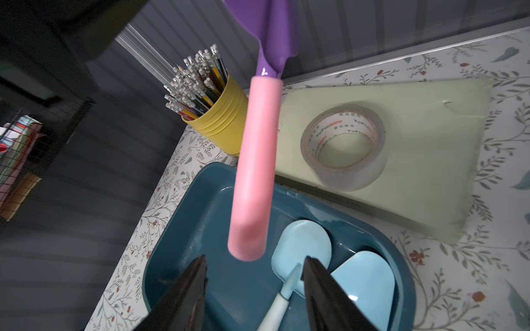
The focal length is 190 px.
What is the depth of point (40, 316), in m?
0.420
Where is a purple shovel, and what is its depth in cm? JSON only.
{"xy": [267, 18], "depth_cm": 8.9}
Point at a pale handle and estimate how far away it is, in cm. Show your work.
Location: (256, 164)
Edges: (245, 260), (267, 77)
Size in pixels = sqrt((267 - 245)^2 + (260 - 77)^2) = 184 px
Physical size: about 9.1 cm
Distance from the camera = focal length * physical size / size in pixels = 190 * 9.1 / 184 = 9.4 cm
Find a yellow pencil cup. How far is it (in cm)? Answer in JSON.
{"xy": [221, 124], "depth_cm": 31.4}
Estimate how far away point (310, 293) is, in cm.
9.1
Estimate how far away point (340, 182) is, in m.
0.227
